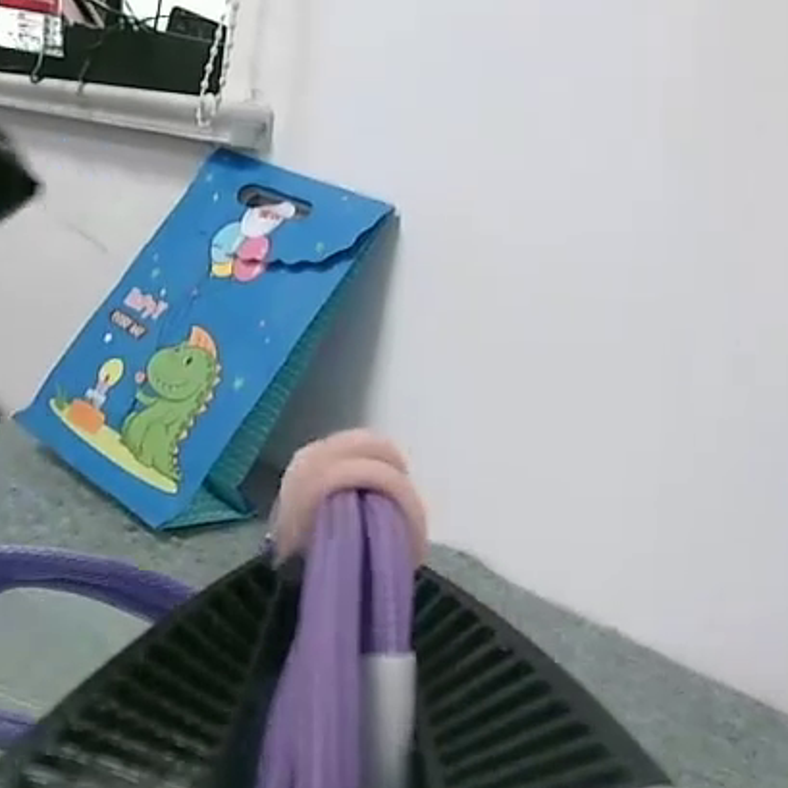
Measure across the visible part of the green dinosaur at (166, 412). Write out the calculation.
Actual span ≈ 10.4 cm
Edges: (146, 466), (199, 327)
Apparent span = √((199 - 146)² + (466 - 327)²) = 149 px
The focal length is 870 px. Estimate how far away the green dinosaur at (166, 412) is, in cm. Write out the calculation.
Depth = focal length × actual span / apparent span = 870 × 10.4 / 149 = 60.7 cm
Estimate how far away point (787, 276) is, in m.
0.460
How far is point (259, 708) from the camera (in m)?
0.096
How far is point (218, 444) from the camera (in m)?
0.564
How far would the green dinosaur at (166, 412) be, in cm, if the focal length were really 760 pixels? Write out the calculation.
Depth = focal length × actual span / apparent span = 760 × 10.4 / 149 = 53.0 cm
